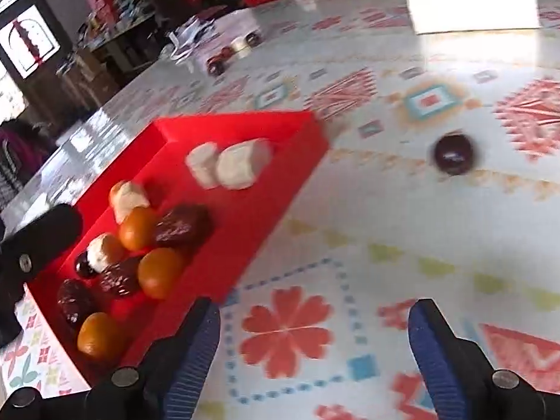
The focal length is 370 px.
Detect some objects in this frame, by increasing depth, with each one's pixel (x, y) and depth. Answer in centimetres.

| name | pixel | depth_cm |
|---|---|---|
| orange fruit | [100, 337] | 19.2 |
| dark purple fruit | [454, 154] | 20.5 |
| orange fruit | [160, 270] | 21.8 |
| red tray | [242, 220] | 22.2 |
| dark purple fruit | [76, 302] | 23.1 |
| brown date | [186, 226] | 24.6 |
| white marshmallow | [239, 166] | 26.1 |
| orange fruit | [136, 231] | 26.2 |

